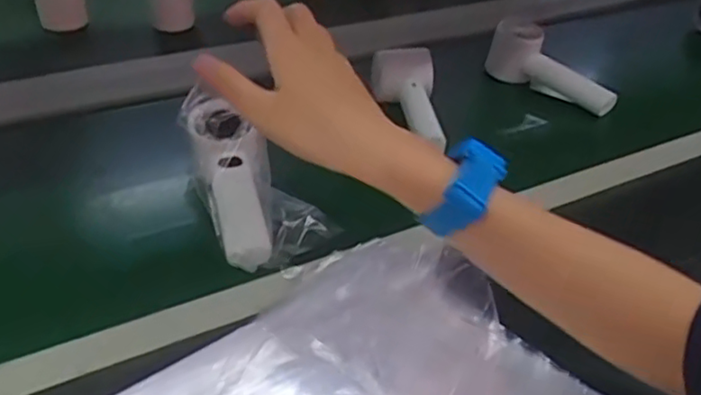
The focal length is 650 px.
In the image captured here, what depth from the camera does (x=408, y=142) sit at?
0.355 m

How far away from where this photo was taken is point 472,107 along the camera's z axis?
75.5 cm

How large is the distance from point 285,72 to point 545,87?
17.19 inches

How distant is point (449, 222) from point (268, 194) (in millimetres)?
203

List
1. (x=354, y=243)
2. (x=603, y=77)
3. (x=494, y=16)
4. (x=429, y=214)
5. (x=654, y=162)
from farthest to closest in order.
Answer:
1. (x=603, y=77)
2. (x=494, y=16)
3. (x=654, y=162)
4. (x=354, y=243)
5. (x=429, y=214)

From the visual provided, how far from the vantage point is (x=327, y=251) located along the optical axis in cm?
49.4

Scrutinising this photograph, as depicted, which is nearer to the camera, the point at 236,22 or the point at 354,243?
the point at 236,22

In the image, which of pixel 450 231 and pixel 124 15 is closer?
pixel 450 231

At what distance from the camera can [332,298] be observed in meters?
0.437

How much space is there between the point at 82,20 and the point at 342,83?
0.533 metres

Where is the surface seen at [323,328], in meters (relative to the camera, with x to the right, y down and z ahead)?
(-0.017, 0.084, 0.416)

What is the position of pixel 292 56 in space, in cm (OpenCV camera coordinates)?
(-3.3, -8.0, 37.0)

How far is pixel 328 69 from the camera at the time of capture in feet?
1.244

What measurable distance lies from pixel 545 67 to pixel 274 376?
0.482m

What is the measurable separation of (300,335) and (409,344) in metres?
0.073

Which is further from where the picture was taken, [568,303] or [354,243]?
[354,243]

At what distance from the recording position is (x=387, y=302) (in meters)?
0.441

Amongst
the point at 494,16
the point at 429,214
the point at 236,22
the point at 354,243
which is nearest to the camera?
the point at 429,214

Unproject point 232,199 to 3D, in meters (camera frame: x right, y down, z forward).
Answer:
(-0.092, 0.002, 0.504)

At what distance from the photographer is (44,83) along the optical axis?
646mm

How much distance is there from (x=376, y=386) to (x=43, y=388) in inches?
7.64

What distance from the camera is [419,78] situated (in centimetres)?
63.9

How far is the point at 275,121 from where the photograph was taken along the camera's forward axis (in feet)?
1.183
